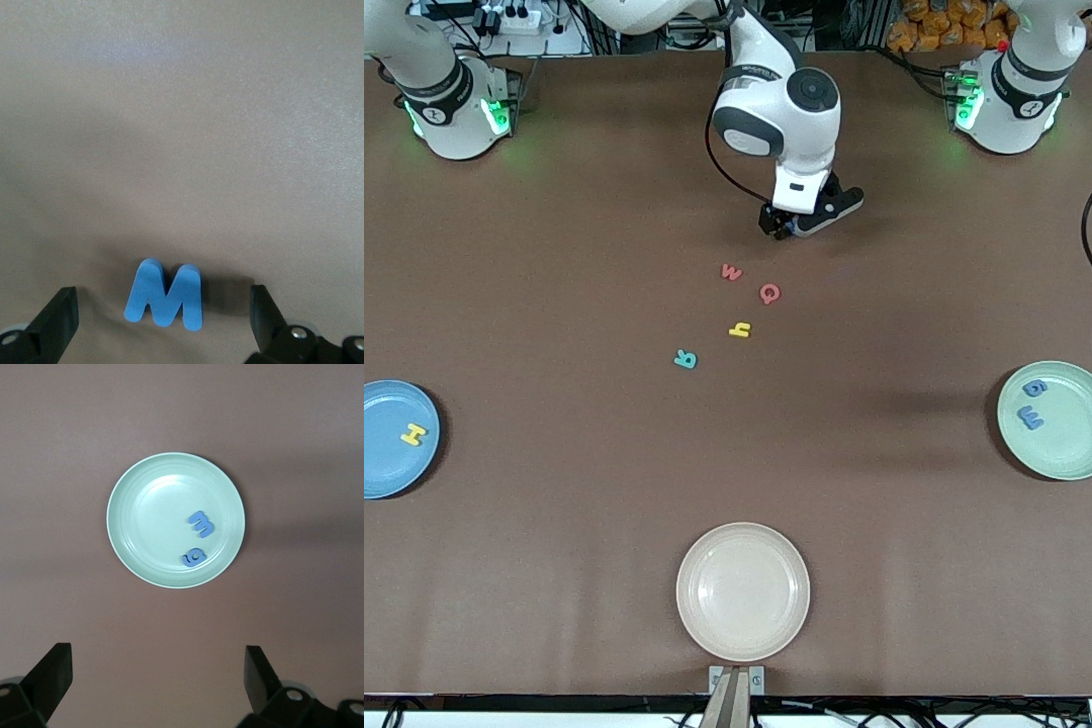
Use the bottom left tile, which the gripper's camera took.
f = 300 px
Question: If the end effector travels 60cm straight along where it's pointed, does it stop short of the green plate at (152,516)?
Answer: no

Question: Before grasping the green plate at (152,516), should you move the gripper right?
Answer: no

